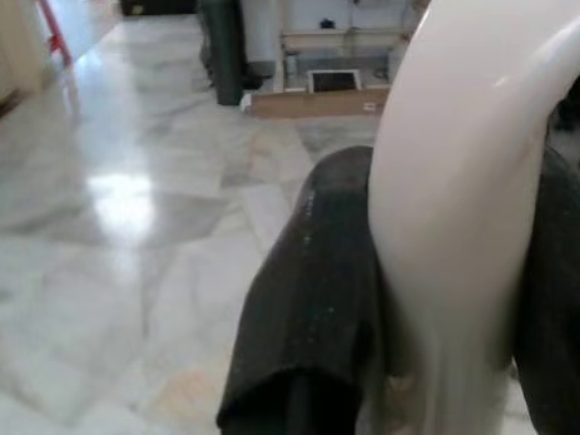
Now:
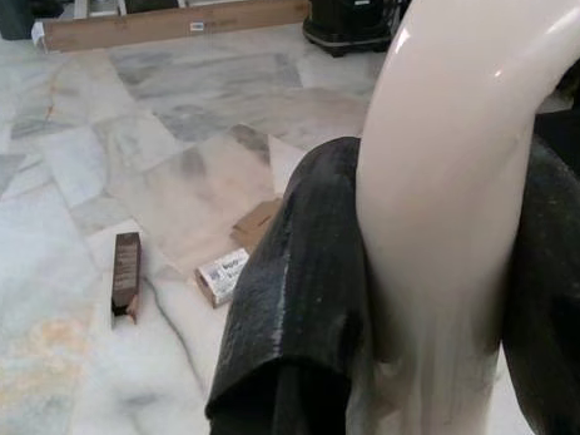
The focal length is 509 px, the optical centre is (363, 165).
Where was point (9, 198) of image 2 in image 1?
[217, 234]
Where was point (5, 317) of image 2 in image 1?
[210, 330]
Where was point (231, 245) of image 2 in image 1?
hidden
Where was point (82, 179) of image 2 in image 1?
[271, 227]
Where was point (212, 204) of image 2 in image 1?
hidden
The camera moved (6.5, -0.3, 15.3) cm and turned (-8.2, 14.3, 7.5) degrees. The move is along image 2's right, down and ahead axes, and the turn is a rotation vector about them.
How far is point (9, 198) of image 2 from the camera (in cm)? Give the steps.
Match in image 1: (217, 234)
Lens distortion: small
Corrected for the turn = (217, 234) rotated by (8.2, -14.3, -7.5) degrees = (76, 193)
Shift in x = 76 - 9 = 67 px
Pixels from centre = 76 - 363 = -287 px
Depth = (focal length * move right - pixels from centre * move ahead) / shift = (509 * 6.5 - (-287) * 15.3) / 67 = (3308.5 - (-4391.1)) / 67 = 7699.6 / 67 = 114.9 cm
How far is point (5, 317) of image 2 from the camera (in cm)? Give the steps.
Match in image 1: (210, 330)
Lens distortion: small
Corrected for the turn = (210, 330) rotated by (8.2, -14.3, -7.5) degrees = (88, 294)
Shift in x = 88 - 5 = 83 px
Pixels from centre = 88 - 363 = -275 px
Depth = (focal length * move right - pixels from centre * move ahead) / shift = (509 * 6.5 - (-275) * 15.3) / 83 = (3308.5 - (-4207.5)) / 83 = 7516 / 83 = 90.6 cm
